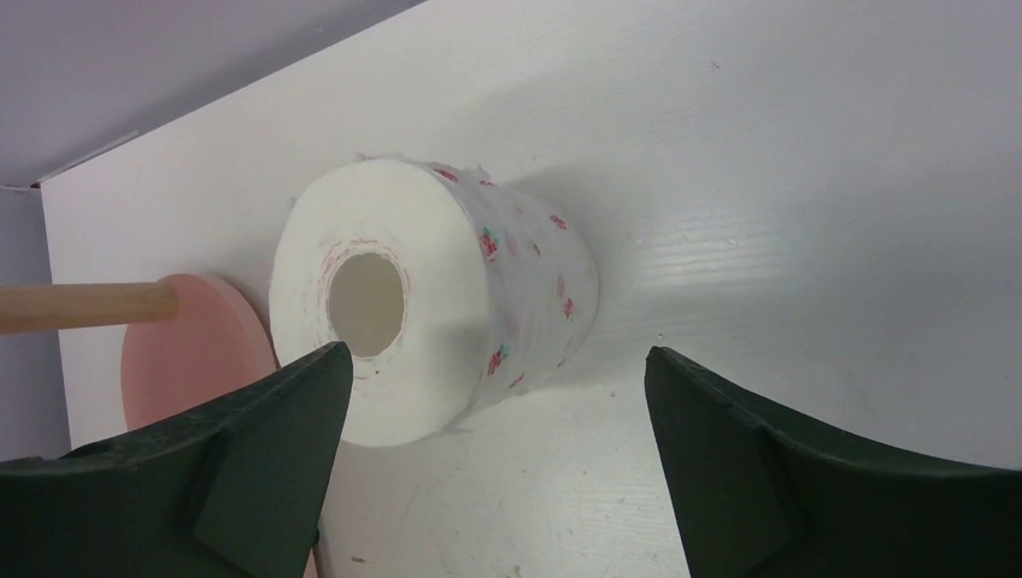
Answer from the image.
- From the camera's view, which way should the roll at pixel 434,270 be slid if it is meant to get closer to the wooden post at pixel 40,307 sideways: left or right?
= left
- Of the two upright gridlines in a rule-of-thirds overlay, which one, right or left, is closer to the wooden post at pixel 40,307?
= left
